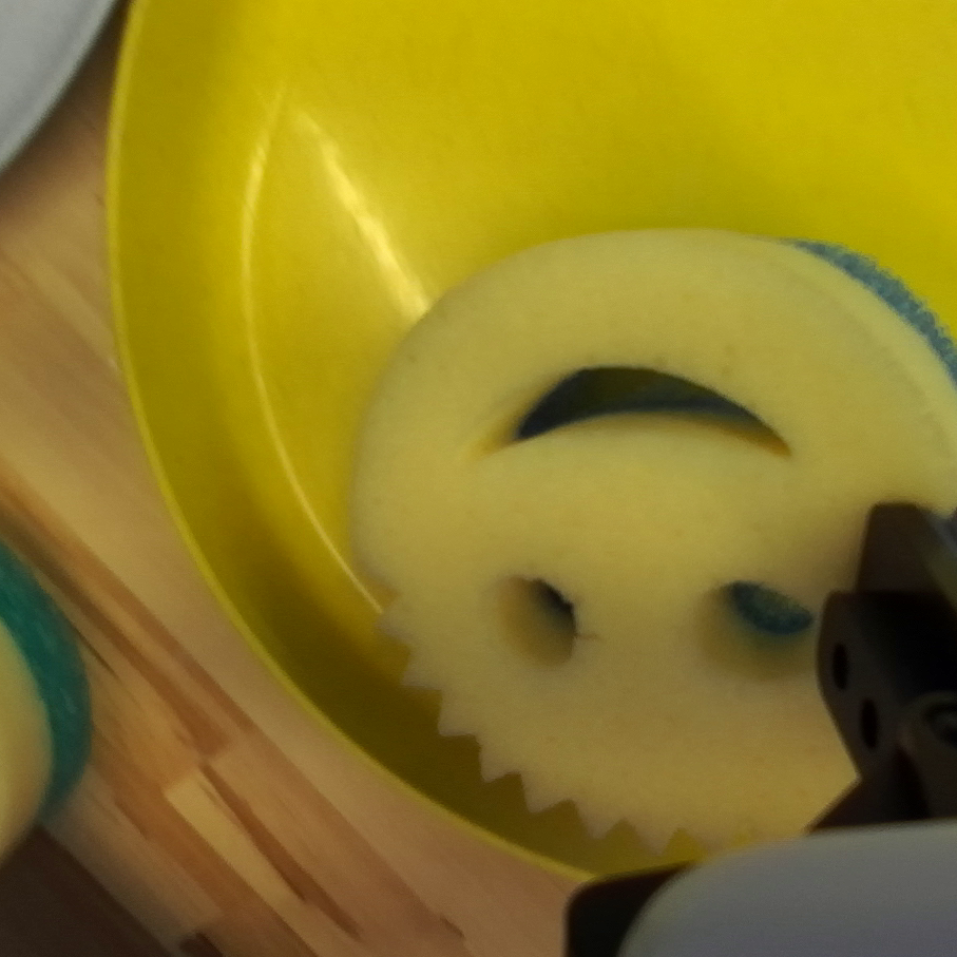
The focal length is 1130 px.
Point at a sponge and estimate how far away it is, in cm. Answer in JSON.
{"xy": [668, 394], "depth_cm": 16.1}
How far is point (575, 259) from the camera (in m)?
0.15
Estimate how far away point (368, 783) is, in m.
0.27
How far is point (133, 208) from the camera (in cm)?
20.4
